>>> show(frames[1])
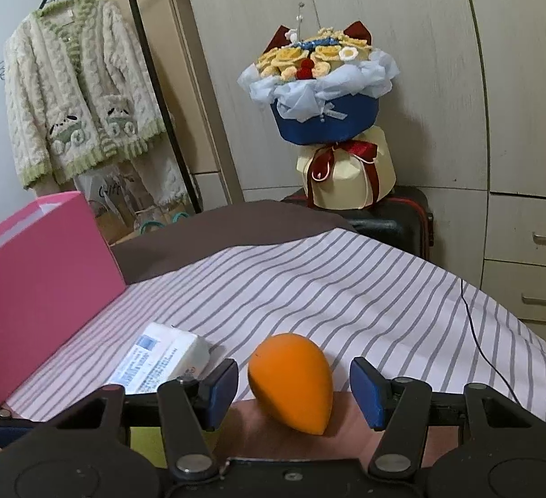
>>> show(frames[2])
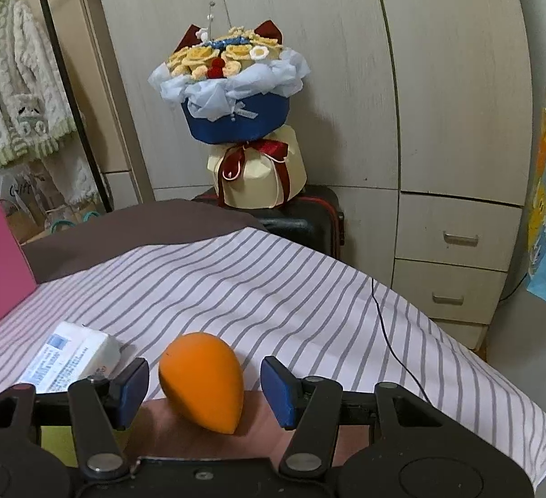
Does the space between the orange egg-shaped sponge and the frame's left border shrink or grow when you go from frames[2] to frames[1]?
Grow.

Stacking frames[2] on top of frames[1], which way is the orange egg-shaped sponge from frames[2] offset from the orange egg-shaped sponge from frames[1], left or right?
Left.

